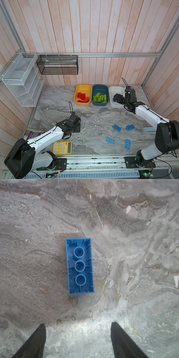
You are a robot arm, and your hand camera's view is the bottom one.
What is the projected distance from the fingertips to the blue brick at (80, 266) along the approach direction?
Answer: 5.3 centimeters
